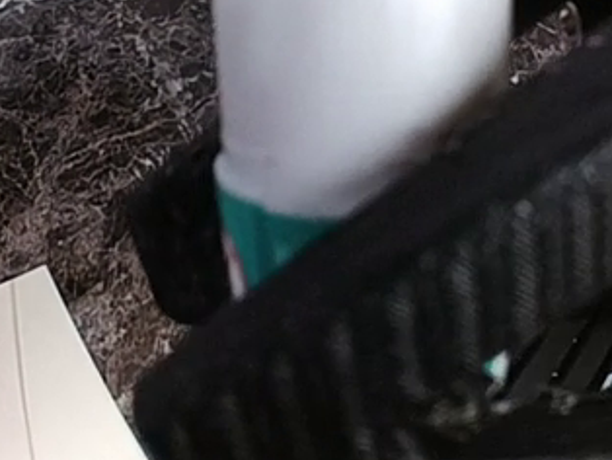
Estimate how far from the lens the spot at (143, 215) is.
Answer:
7.1 centimetres.
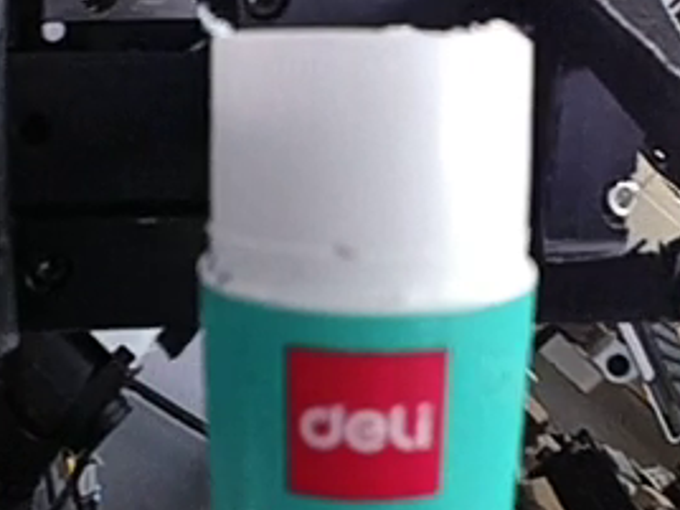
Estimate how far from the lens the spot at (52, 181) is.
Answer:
14.7 centimetres.
